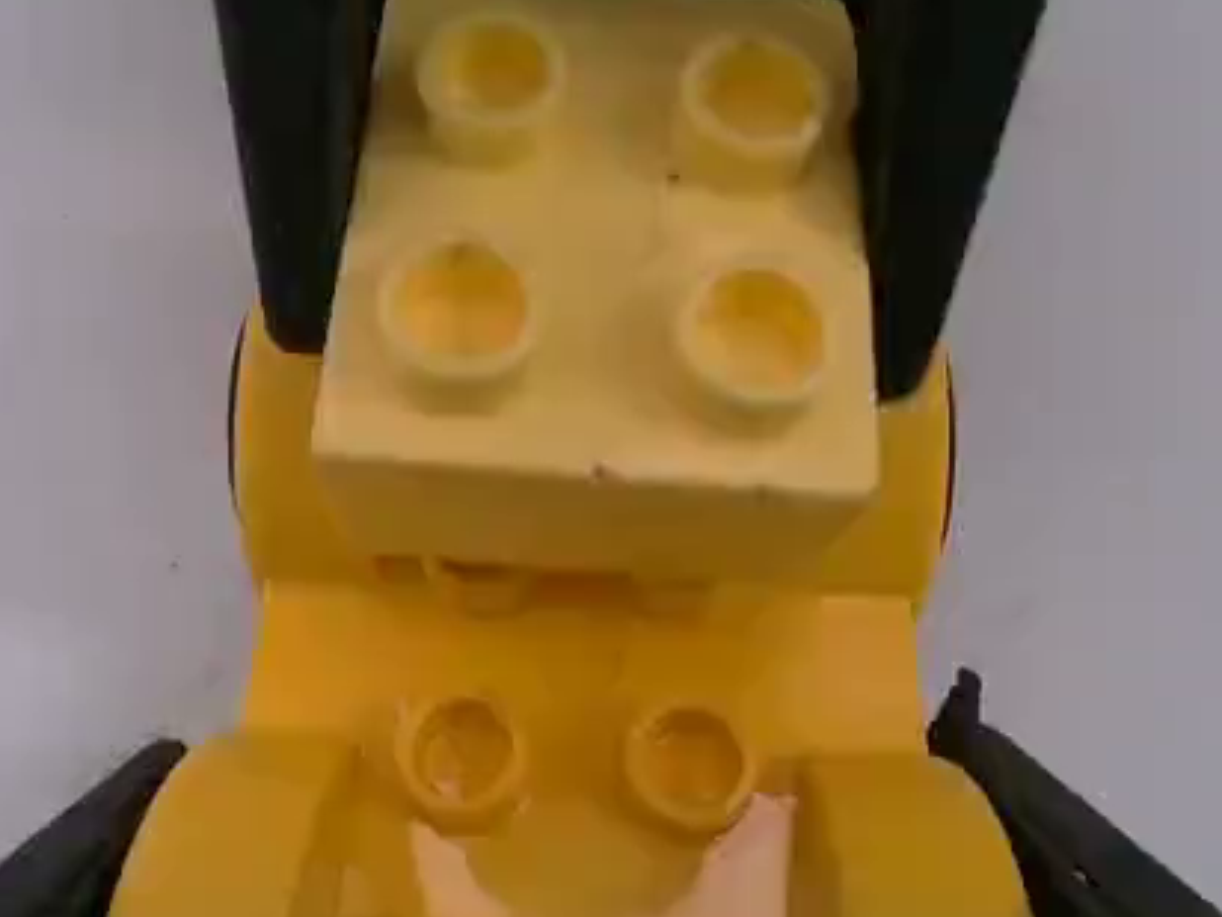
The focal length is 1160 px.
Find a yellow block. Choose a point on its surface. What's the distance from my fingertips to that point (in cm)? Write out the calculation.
Where the fingertips would meet: pixel (568, 797), depth ≈ 9.5 cm
Yellow block: pixel (600, 351), depth ≈ 6.8 cm
Forward = object depth - fingertip depth = 6.8 - 9.5 = -2.7 cm
Right of the fingertips ≈ 0.2 cm
Down from the fingertips ≈ -3.6 cm
Straight-line distance = √(forward² + right² + down²) = √((-2.7)² + 0.2² + (-3.6)²) = 4.5 cm
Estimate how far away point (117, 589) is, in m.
0.114
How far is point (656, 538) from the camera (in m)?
0.072
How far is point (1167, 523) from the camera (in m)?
0.117
